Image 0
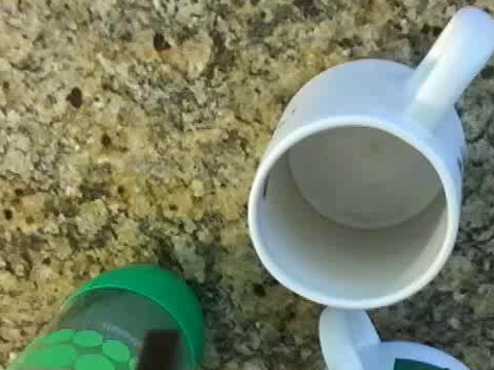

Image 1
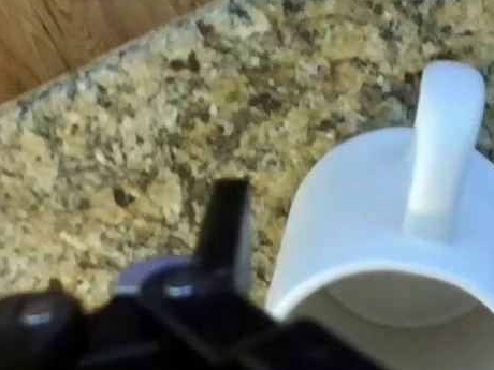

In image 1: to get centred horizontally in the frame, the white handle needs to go left.
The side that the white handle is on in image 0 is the right.
